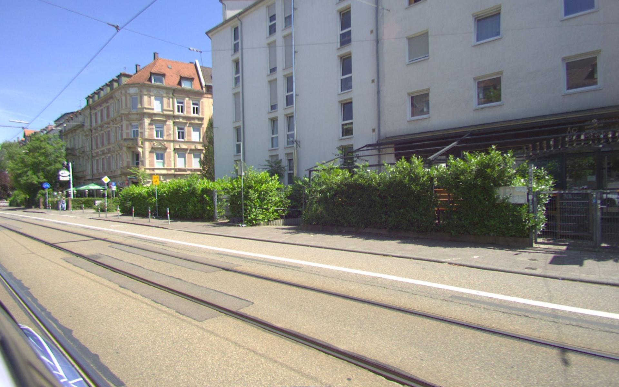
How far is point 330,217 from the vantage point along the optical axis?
1267 cm

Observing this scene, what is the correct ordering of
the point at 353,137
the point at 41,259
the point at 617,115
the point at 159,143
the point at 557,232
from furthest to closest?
the point at 159,143, the point at 353,137, the point at 617,115, the point at 557,232, the point at 41,259

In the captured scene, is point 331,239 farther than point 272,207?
No

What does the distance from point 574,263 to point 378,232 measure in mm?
5534

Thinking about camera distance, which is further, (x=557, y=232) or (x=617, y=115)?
(x=617, y=115)

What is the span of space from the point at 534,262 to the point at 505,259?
0.56 metres

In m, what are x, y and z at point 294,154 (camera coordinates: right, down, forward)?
(-0.67, -2.44, 21.36)

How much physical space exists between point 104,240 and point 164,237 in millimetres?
2165

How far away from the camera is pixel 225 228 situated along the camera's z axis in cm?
1623

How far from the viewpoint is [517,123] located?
12998 millimetres

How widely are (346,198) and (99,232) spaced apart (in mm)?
11258

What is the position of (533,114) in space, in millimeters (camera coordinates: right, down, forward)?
(9391, -3123, 13201)

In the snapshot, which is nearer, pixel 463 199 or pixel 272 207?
pixel 463 199

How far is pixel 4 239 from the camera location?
1270 centimetres

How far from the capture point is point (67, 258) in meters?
8.27

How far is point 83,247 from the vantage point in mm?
10100

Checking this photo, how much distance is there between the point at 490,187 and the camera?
8818mm

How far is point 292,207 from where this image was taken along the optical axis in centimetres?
1836

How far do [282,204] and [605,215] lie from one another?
1301 cm

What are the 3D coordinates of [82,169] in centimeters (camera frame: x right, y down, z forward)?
(-3751, -381, 5436)

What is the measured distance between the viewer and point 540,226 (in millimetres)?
8205

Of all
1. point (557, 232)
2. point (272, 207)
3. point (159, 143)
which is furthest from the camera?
point (159, 143)

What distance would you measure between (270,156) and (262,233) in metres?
10.7
